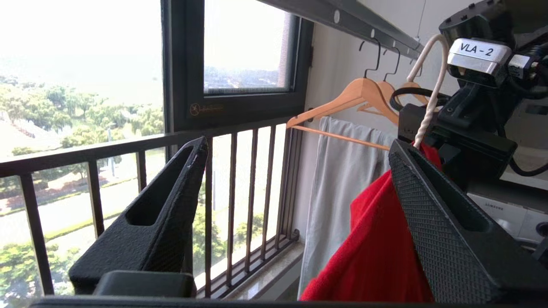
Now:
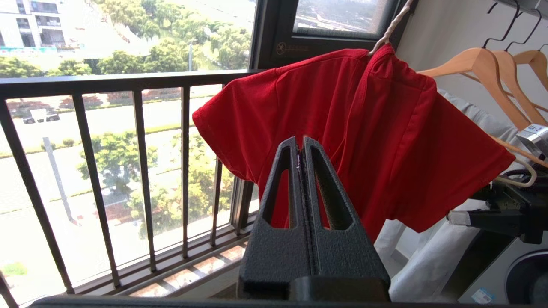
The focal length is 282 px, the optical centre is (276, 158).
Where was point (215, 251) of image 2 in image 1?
out of view
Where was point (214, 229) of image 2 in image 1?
out of view
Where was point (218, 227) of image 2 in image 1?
out of view
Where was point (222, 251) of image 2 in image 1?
out of view
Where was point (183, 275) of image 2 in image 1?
out of view
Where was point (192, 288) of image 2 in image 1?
out of view
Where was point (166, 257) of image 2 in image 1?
out of view
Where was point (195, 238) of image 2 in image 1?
out of view
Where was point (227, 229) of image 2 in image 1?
out of view
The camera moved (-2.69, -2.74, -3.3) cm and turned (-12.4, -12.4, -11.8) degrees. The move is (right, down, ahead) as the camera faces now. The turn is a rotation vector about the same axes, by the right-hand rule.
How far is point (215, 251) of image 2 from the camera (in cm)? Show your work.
Same point in image 1: out of view, so can't triangulate
Depth by eye ≈ 128.9 cm
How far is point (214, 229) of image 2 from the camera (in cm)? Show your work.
Same point in image 1: out of view, so can't triangulate
Depth by eye ≈ 129.5 cm
